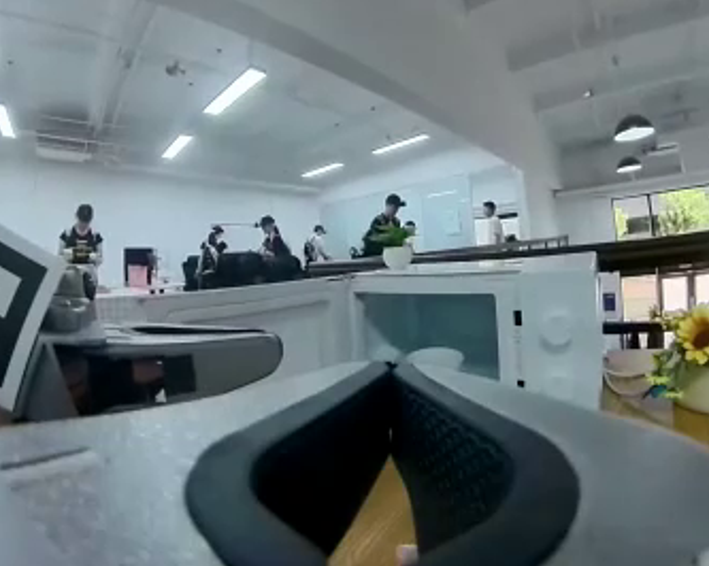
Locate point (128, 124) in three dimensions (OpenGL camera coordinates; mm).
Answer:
(-3818, 2385, -4407)

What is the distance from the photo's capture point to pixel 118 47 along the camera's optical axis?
2611mm

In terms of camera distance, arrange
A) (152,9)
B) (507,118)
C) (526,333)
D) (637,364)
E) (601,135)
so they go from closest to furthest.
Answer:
(526,333)
(637,364)
(152,9)
(507,118)
(601,135)

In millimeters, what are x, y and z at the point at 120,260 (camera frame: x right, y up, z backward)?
(-3645, 197, -4578)

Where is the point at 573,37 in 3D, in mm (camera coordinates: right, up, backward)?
(2665, 2918, -2623)

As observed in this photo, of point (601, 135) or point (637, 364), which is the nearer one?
point (637, 364)

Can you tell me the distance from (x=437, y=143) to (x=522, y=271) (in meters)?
5.132

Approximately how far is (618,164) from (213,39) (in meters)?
6.468

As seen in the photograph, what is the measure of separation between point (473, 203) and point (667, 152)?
149.66 inches

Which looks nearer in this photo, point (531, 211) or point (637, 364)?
point (637, 364)

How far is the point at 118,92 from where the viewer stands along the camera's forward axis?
347.7cm

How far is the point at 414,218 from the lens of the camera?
5.297 meters

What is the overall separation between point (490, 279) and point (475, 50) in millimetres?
3605

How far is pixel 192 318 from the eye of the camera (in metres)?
0.444

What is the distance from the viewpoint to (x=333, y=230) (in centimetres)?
555.7

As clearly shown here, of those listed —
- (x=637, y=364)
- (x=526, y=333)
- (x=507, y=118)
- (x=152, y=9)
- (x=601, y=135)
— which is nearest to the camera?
(x=526, y=333)

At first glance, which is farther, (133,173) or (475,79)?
(133,173)

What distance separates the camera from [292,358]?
56.4 cm

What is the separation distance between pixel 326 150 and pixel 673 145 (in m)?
6.295

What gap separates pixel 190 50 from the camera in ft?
9.683

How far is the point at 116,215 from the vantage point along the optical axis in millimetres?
4516

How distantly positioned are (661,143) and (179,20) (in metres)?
7.373

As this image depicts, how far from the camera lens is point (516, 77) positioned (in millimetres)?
3563
